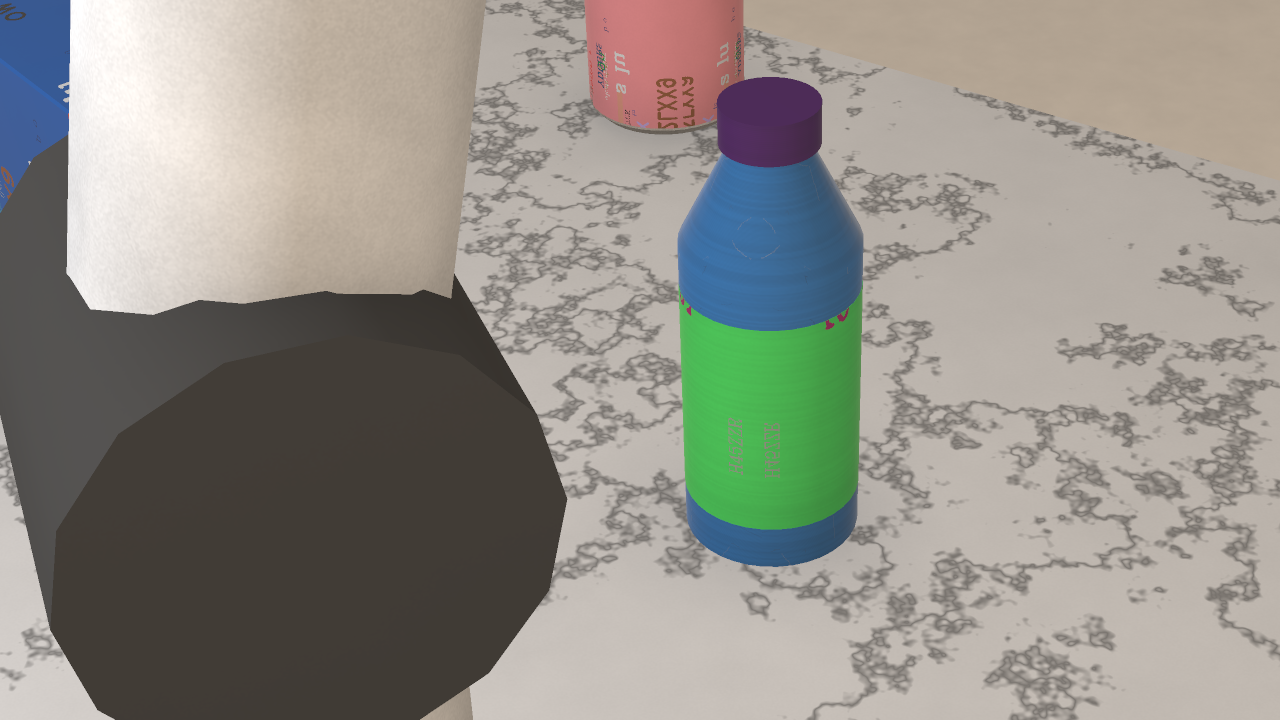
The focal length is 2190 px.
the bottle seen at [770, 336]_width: 5.4 cm
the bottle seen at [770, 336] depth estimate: 63.5 cm
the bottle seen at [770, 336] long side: 15.5 cm
